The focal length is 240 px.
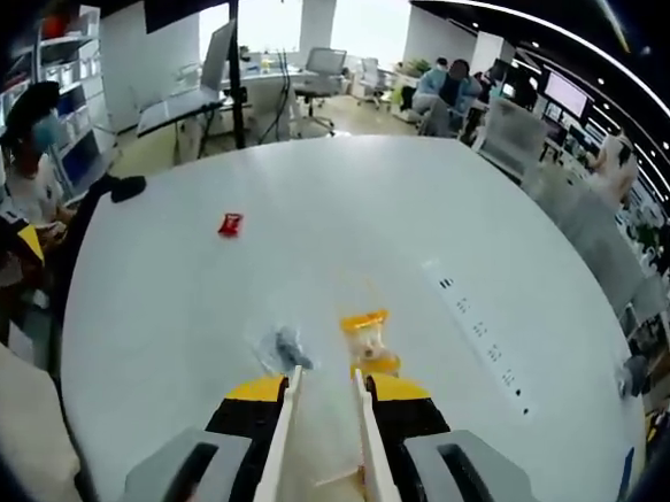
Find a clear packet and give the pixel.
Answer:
(282, 348)

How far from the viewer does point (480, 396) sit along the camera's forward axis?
216 millimetres

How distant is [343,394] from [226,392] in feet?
0.39

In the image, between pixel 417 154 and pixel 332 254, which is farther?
pixel 417 154

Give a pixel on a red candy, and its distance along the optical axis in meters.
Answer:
(230, 224), 0.339 meters

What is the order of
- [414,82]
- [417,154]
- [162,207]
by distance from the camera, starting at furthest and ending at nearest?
[414,82] > [417,154] > [162,207]

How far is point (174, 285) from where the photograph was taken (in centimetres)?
27.0

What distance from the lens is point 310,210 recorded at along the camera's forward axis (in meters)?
0.39

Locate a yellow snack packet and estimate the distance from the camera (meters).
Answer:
(369, 338), 0.240 meters

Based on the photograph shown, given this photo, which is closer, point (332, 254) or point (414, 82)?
point (332, 254)

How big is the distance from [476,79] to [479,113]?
135.9 centimetres

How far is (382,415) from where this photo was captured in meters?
0.07

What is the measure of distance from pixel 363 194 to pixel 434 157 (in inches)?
13.42

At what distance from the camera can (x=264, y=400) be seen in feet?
0.24

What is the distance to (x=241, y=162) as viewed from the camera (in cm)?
48.4

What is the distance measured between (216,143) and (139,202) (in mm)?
2278

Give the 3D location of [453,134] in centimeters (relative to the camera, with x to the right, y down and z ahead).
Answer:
(108.5, -107.4, 186.3)

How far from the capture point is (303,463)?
0.16 metres

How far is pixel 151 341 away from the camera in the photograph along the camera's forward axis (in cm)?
21.4

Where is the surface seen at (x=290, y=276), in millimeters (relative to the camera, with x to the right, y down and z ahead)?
(-57, 32, 304)
